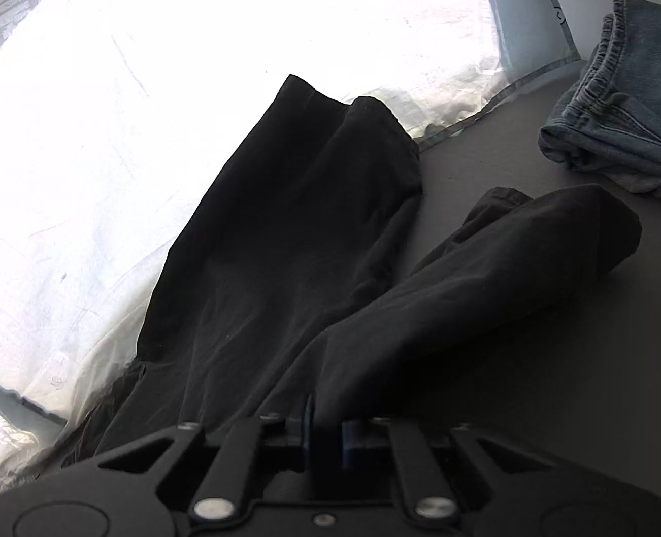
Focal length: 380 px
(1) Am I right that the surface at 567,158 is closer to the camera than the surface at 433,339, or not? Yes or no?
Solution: No.
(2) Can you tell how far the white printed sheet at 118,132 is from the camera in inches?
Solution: 11.0
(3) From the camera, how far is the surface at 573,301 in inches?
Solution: 8.7
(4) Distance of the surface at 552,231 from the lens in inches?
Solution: 4.8
